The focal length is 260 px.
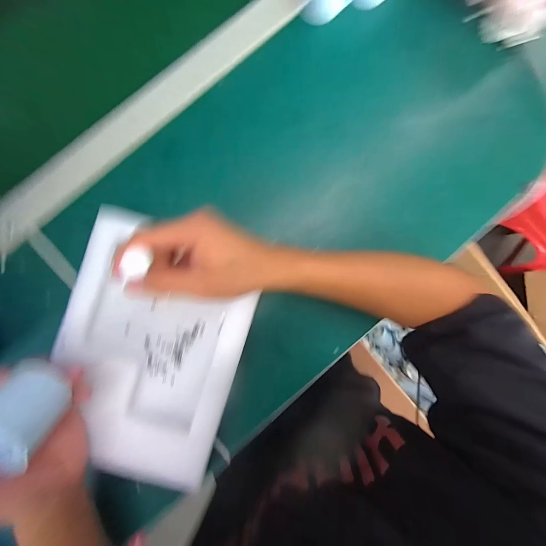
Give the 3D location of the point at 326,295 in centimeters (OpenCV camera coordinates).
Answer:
(5.1, 2.2, 24.9)

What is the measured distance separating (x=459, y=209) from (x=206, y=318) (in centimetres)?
47.4

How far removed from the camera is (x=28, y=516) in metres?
0.227

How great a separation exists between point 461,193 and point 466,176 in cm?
2.9

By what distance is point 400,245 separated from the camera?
545mm

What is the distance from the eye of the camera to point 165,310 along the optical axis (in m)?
0.294

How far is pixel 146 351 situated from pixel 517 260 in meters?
1.156

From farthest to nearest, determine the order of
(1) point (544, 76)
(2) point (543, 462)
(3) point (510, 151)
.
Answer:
(3) point (510, 151) > (1) point (544, 76) > (2) point (543, 462)

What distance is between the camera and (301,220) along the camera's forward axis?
1.892 feet

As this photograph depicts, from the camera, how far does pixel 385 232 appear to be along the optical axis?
55.6cm

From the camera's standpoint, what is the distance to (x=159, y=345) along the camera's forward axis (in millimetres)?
293

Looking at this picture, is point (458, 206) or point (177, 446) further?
point (458, 206)

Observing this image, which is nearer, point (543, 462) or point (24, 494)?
point (543, 462)

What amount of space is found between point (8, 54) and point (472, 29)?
901 millimetres

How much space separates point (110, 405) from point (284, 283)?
0.232 m

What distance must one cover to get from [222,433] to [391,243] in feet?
1.545

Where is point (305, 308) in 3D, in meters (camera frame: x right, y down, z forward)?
(0.040, 0.043, 0.317)

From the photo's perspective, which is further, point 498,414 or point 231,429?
point 231,429

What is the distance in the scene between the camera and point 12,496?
0.210 metres

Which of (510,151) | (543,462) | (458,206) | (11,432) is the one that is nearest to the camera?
(543,462)

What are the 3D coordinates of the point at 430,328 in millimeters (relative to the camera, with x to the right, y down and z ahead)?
(156, 55, 258)

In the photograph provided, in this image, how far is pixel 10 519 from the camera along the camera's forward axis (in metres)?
0.213

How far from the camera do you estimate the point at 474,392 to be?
190mm
